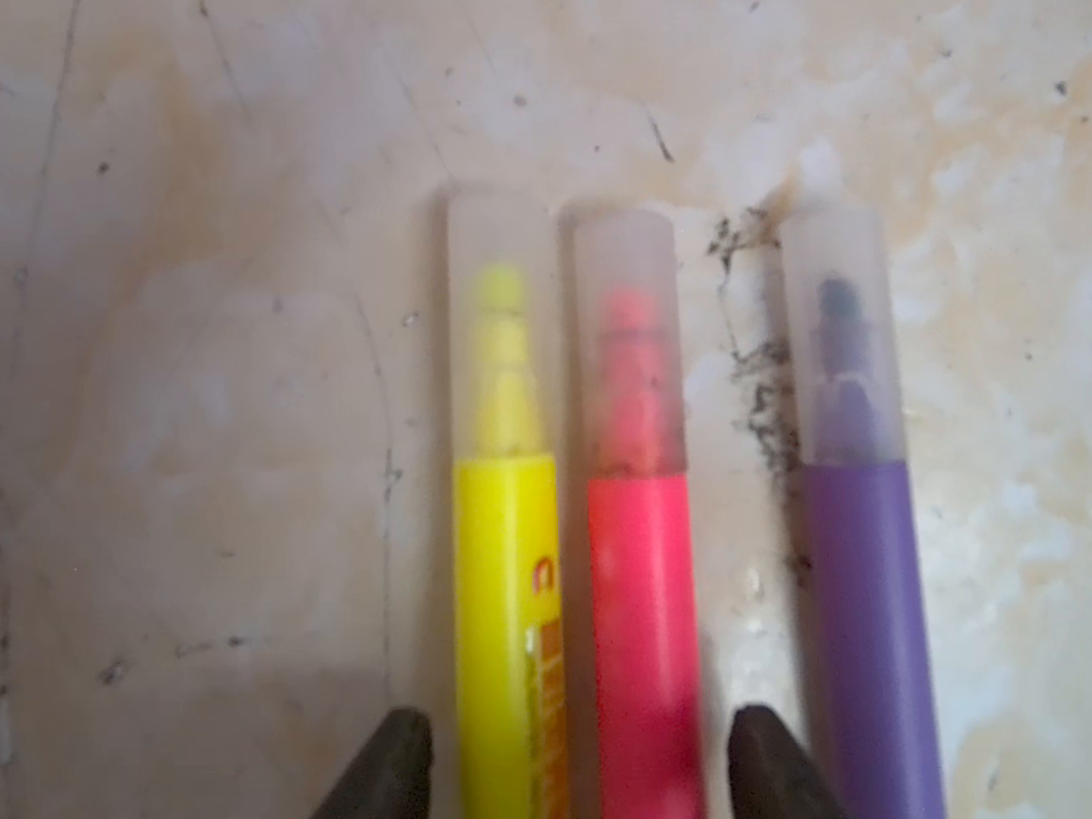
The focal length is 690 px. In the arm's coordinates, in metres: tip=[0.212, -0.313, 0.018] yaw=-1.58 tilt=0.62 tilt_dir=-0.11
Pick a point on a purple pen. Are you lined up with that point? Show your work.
Purple pen: pixel (866, 584)
Where the gripper would land if lowered straight down: (575, 747)
Error right in the picture ≈ 0.041 m
Error up in the picture ≈ 0.021 m
Picture right, in the arm's axes = (cos(yaw), sin(yaw)) = (cos(-1.58), sin(-1.58)) = (-0.009, -1.000)
Picture up, in the arm's axes = (-sin(yaw), cos(yaw)) = (1.000, -0.009)
Move = error right * picture right + error up * picture up = 0.041 * (-0.009, -1.000) + 0.021 * (1.000, -0.009) = (0.021, -0.041) m
New position = tip + move = (0.212, -0.313) + (0.021, -0.041) = (0.233, -0.354) m
Length of the move = sqrt(0.021^2 + (-0.041)^2) = 0.046 m
Lined up (within 0.02 m)? 0.046 >= 0.02, so no
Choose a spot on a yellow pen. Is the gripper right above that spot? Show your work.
Yellow pen: pixel (499, 227)
Where the gripper would land if lowered straight down: (575, 747)
Error right in the picture ≈ -0.012 m
Error up in the picture ≈ 0.072 m
Picture right, in the arm's axes = (cos(yaw), sin(yaw)) = (cos(-1.58), sin(-1.58)) = (-0.009, -1.000)
Picture up, in the arm's axes = (-sin(yaw), cos(yaw)) = (1.000, -0.009)
Move = error right * picture right + error up * picture up = -0.012 * (-0.009, -1.000) + 0.072 * (1.000, -0.009) = (0.072, 0.011) m
New position = tip + move = (0.212, -0.313) + (0.072, 0.011) = (0.284, -0.302) m
Length of the move = sqrt(0.072^2 + 0.011^2) = 0.073 m
Lined up (within 0.02 m)? 0.073 >= 0.02, so no
